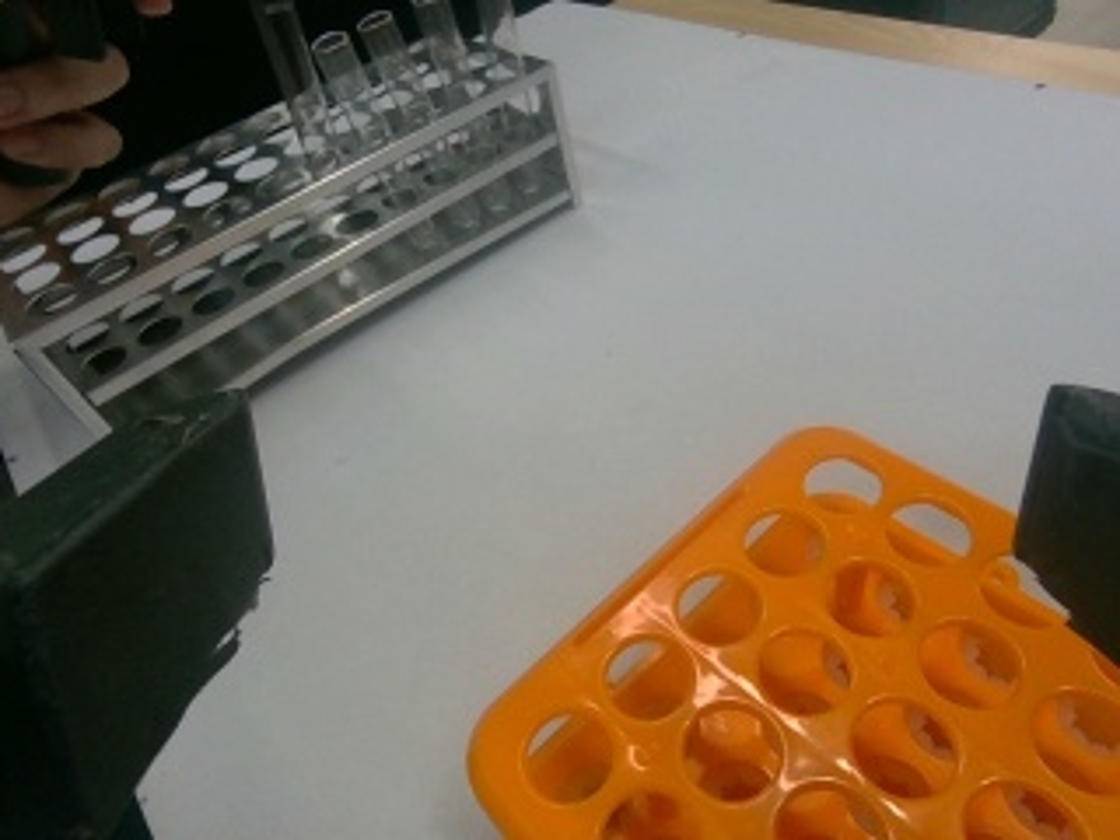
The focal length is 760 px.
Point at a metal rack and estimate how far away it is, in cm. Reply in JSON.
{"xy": [141, 285], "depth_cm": 27.6}
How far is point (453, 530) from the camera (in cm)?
25.8
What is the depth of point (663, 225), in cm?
36.5
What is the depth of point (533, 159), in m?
0.367
